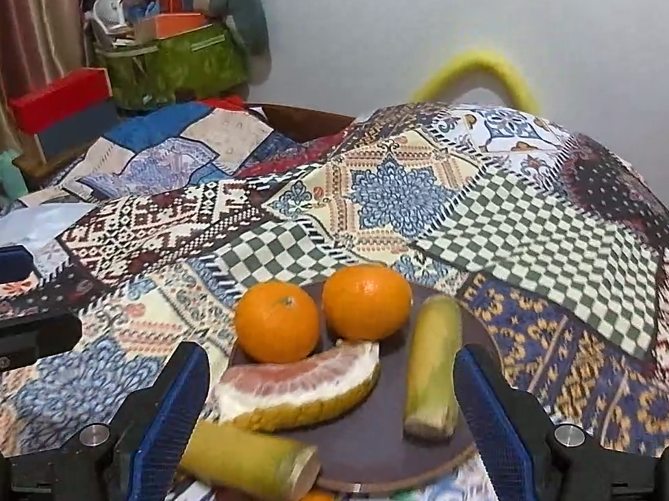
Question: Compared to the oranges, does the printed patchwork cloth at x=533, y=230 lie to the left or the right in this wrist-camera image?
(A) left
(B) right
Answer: B

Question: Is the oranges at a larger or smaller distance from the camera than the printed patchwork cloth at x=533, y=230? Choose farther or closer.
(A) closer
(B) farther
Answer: A

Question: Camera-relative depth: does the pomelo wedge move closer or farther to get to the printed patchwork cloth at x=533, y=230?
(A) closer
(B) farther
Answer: B

